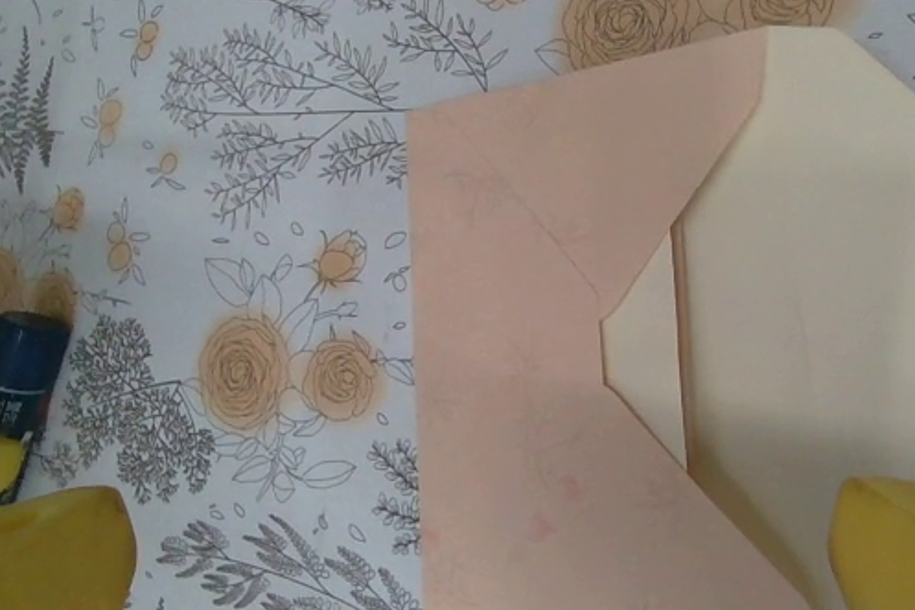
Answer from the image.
Operator: After mirroring the image left-to-right, would the salmon-pink envelope near 560,428 sit to the right or left of the glue stick near 17,375?
a) left
b) right
Robot: a)
Operator: Which direction in the camera image, left or right, would you advise sending the gripper so it ends up nearer the glue stick near 17,375?
a) left
b) right
Robot: a)
